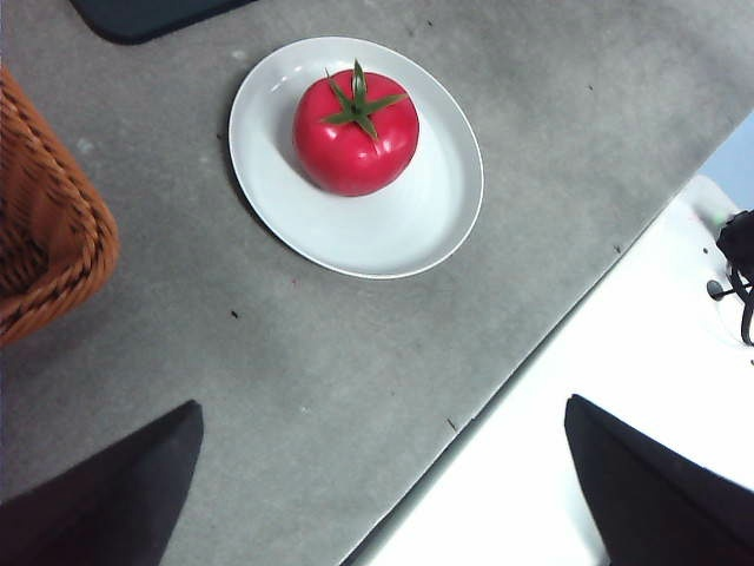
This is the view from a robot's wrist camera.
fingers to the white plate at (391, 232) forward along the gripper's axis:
0.269 meters.
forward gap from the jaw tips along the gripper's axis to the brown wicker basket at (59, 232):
0.159 meters.
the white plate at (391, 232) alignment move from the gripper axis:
0.003 meters right and 0.030 meters down.
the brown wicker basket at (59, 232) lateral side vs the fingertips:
Left.
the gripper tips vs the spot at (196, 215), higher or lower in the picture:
Lower.
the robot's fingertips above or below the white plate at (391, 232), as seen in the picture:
Below.
